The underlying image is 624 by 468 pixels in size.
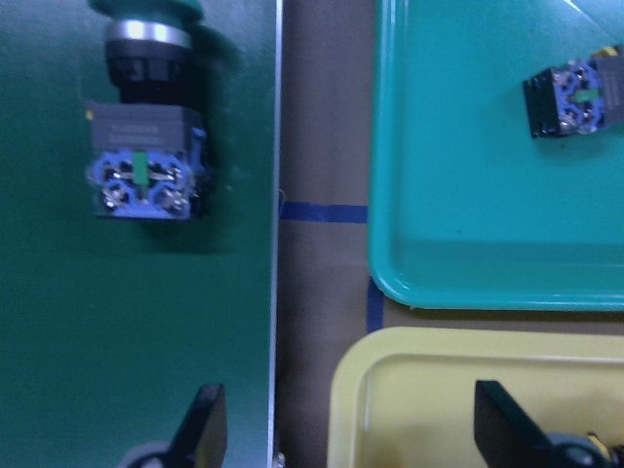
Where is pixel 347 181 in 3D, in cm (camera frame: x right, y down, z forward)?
(1.9, -2.9, 25.1)

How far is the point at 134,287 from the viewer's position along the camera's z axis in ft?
0.602

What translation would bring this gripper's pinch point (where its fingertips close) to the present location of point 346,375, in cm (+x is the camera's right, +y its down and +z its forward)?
(0.5, 1.5, 7.2)

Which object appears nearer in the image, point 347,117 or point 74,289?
point 74,289

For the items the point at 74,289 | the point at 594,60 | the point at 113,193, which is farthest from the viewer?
the point at 594,60

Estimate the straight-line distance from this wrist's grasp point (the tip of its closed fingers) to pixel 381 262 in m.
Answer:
0.086

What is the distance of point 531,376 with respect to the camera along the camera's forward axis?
0.873 feet

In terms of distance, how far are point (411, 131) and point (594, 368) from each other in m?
0.176

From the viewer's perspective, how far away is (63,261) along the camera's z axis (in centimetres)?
18.1

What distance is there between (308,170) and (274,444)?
13.8cm

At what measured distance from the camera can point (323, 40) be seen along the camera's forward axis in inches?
9.57

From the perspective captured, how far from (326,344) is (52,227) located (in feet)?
0.500

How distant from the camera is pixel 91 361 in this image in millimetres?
186

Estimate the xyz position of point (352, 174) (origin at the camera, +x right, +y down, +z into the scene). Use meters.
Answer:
(0.021, -0.033, 0.251)

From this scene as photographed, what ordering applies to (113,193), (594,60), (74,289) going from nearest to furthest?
(113,193) < (74,289) < (594,60)

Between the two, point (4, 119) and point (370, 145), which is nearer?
point (4, 119)

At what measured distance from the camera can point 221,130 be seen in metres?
0.179

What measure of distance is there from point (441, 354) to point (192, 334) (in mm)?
127

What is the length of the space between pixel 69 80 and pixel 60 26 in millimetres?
20

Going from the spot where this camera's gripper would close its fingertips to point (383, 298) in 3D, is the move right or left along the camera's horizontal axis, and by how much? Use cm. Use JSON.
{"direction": "right", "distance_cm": 2.8}

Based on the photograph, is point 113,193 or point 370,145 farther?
point 370,145

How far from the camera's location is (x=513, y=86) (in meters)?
0.249

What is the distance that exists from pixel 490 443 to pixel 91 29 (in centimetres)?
20.0

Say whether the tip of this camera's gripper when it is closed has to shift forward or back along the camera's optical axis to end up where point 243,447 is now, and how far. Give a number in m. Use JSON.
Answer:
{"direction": "forward", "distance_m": 0.032}

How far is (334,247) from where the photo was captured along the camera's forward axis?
0.837ft

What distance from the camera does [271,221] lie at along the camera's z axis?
183mm

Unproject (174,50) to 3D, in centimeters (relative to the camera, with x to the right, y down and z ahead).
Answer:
(-5.0, -6.6, 16.3)
